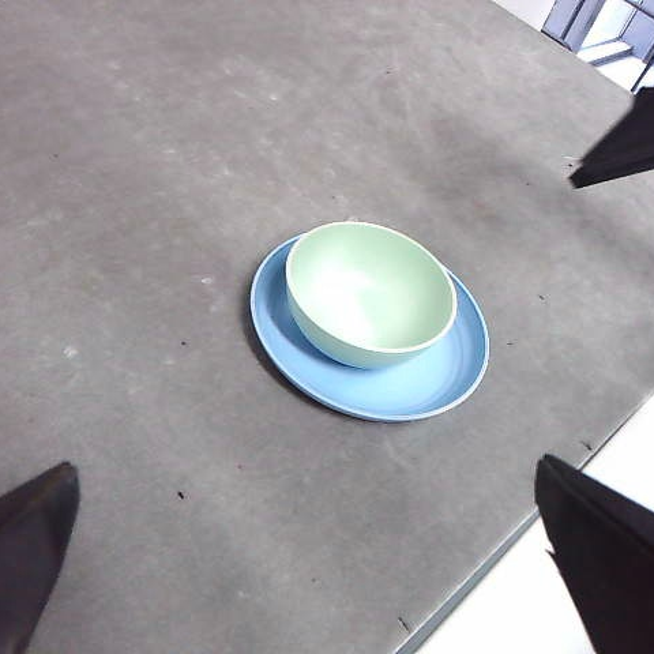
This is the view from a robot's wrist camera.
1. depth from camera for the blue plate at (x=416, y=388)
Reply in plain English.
Estimated at 489 millimeters.
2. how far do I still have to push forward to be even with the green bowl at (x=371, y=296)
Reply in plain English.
417 millimeters or so.
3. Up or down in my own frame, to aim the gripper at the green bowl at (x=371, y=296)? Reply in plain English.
The gripper should go down.
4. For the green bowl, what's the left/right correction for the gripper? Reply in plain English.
For the green bowl: 53 millimeters to the right.
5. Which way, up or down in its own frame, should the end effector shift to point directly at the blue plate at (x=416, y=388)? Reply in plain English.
Move down.
